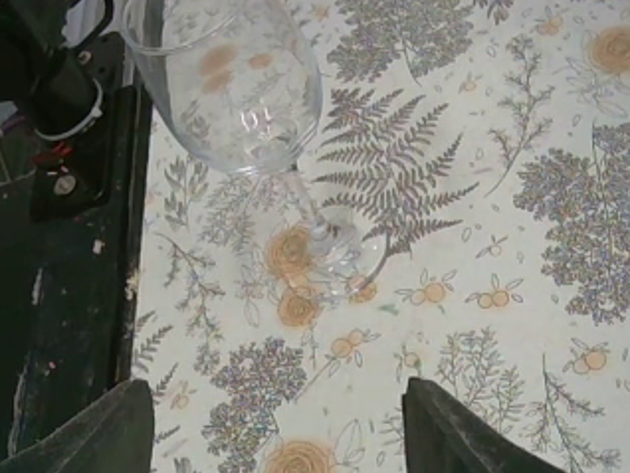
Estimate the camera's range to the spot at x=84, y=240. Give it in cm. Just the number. 57.4
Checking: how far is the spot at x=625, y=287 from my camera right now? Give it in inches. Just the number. 16.0
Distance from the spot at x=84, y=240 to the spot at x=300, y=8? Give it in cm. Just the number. 25.1
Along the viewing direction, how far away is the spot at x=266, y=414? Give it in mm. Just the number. 434
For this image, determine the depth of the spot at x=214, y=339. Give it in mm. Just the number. 477
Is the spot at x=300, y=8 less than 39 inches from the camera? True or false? True.
